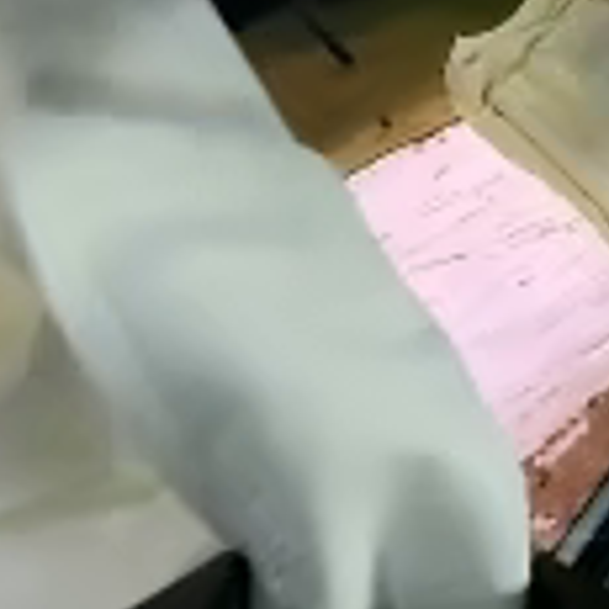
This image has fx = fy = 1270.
Could you estimate how far pixel (590, 410) is from the camera?
(a) 46.6 centimetres (b) 74.6 centimetres
b
What's the depth of pixel (421, 97) in this frame?
(a) 118.7 centimetres (b) 78.6 centimetres
b
Quick sanity check: pixel (415, 278) more than 30 centimetres out from the camera?
(a) Yes (b) No
a
